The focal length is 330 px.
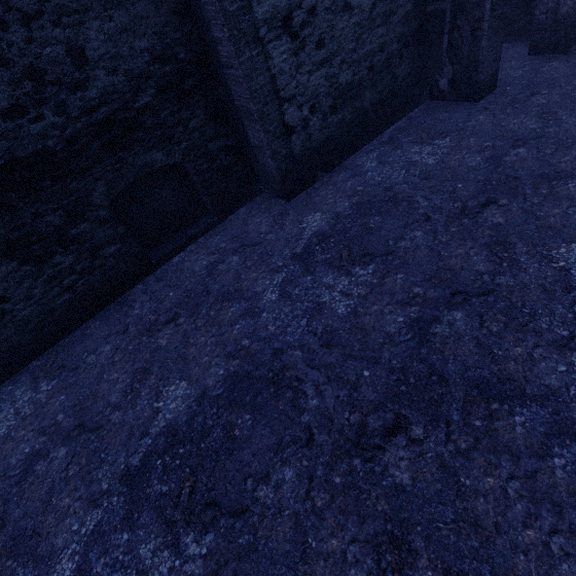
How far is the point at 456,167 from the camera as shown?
5206 millimetres

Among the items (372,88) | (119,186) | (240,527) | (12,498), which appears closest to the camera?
(240,527)

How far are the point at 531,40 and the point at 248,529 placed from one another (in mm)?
9961

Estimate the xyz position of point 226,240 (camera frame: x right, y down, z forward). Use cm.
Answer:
(-108, -85, 579)

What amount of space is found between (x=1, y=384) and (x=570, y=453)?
6.90 meters

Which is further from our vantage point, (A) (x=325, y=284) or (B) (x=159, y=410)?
(A) (x=325, y=284)

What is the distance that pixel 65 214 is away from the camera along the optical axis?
14.9 ft

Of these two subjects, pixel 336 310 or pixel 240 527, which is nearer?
pixel 240 527

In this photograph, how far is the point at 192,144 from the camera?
5266 mm

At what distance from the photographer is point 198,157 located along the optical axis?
5.41 metres

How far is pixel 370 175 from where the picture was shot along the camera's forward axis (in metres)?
5.79

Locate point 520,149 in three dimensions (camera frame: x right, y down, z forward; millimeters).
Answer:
(3561, -2121, 5012)

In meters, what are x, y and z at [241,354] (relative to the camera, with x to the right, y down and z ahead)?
(-0.57, 0.80, 4.01)

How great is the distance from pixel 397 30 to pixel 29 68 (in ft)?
18.9

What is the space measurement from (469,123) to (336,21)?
294cm

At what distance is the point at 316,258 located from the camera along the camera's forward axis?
4756 mm

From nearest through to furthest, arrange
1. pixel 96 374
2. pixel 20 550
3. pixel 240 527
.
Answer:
pixel 240 527
pixel 20 550
pixel 96 374

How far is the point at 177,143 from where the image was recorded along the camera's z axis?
5.11 meters

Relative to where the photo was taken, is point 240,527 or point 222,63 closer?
point 240,527

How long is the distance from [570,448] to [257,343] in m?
2.97

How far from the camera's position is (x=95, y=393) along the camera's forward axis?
4.30 meters

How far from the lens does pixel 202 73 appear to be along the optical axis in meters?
4.89

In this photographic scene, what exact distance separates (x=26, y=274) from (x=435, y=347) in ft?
17.5
